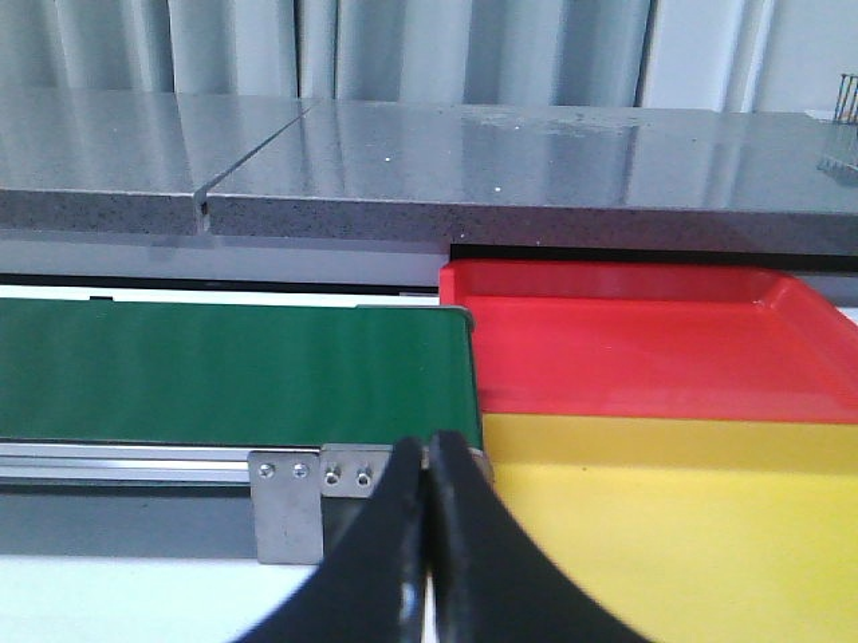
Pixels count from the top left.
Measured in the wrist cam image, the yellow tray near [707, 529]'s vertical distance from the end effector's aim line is 0.166 m down.
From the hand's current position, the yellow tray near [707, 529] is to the right.
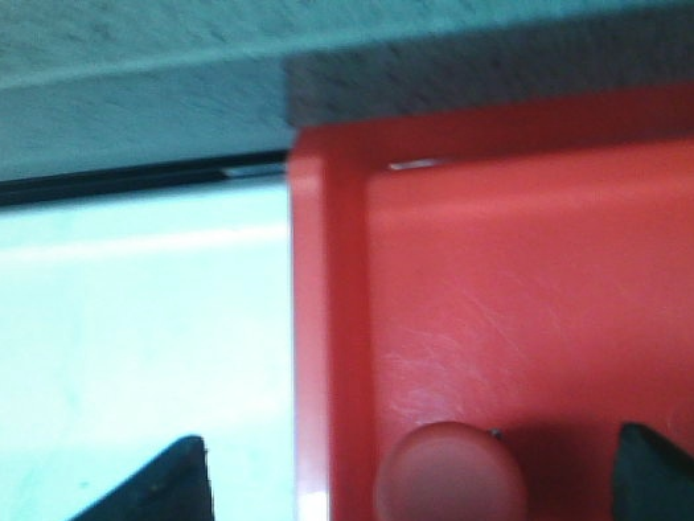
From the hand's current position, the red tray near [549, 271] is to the right.
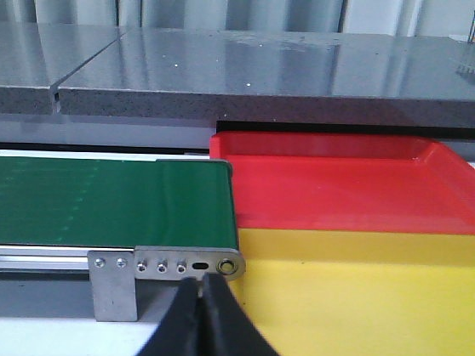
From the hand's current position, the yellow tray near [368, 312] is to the right.
